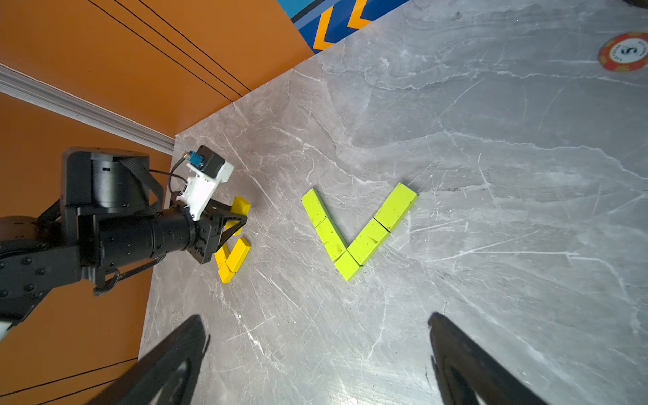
[request] How much further along its pointing direction must the tool tip go to reach the level of the yellow brick seen at <316, 208>? I need it in centimeters. Answer in JSON.
[reply] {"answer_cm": 28.0}
[request] From the tips of the fingers, how far forward along the approach axis is the yellow corner block seen at <334, 242>? I need it in centimeters. Answer in JSON.
[reply] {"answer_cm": 22.9}
[request] What's the lateral misalignment of the yellow brick seen at <316, 208> relative to the jaws? I need it in centimeters. Answer in JSON. Use signs: + is right.
[reply] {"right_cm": -0.5}
[request] How far left/right must the TCP travel to sit in line with the yellow corner block seen at <334, 242>? I need it in centimeters. Answer in JSON. Count right as positive.
[reply] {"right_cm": 2.5}
